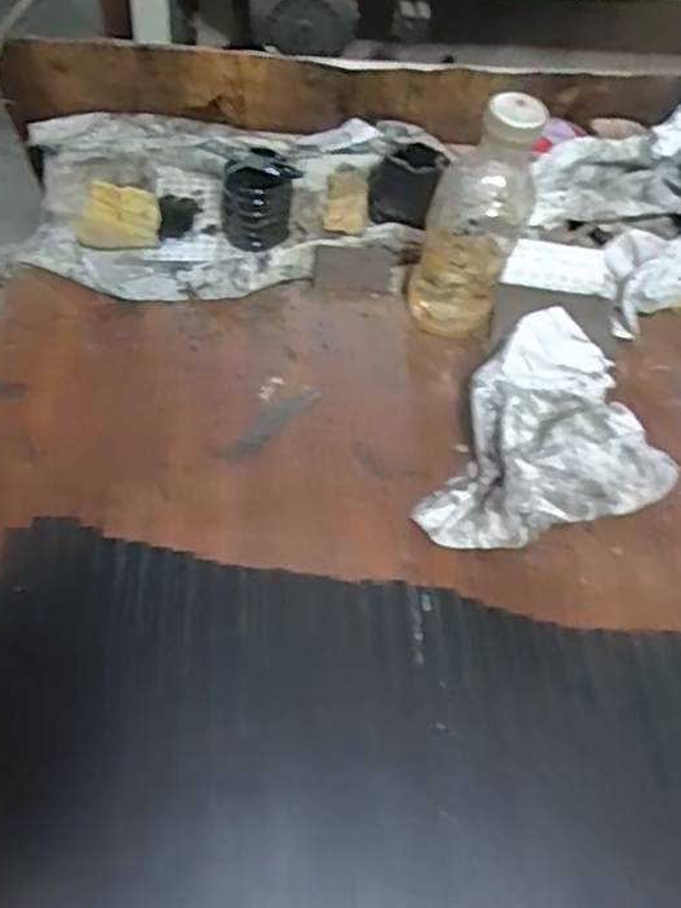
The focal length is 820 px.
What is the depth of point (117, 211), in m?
0.762
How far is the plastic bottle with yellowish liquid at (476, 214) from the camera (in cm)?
63.8
